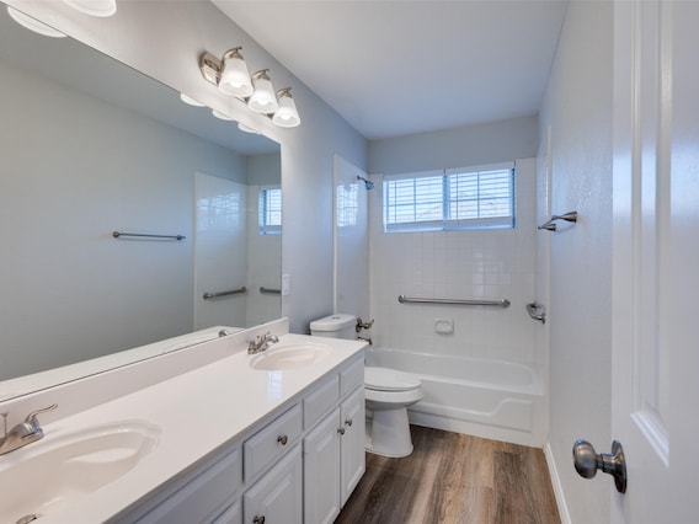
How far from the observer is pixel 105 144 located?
1.13 meters

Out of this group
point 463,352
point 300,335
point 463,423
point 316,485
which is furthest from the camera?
point 463,352

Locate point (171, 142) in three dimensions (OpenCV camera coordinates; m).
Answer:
(-0.75, -0.50, 1.39)

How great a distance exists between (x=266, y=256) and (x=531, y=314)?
6.81 feet

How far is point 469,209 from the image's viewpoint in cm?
312

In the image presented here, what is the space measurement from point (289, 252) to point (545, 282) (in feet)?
5.59

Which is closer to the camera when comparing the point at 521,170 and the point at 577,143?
the point at 577,143

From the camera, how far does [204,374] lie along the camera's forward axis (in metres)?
1.34

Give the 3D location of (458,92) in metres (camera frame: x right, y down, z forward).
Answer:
(0.77, -1.21, 2.46)

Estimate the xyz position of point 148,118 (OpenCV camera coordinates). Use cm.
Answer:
(-79, -56, 129)

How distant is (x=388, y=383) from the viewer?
2309mm

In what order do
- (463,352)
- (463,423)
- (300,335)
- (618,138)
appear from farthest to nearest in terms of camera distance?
1. (463,352)
2. (463,423)
3. (300,335)
4. (618,138)

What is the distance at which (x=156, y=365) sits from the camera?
124 centimetres

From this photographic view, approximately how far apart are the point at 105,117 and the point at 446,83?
2.03m

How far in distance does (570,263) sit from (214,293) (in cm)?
167

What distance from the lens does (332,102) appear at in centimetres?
256

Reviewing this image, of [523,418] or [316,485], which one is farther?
[523,418]

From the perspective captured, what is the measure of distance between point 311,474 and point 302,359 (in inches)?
21.5

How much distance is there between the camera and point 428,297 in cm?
321

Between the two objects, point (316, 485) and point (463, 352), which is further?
point (463, 352)

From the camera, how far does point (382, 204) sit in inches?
133

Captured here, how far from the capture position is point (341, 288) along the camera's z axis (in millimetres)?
2775

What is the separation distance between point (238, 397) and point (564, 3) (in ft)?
7.19
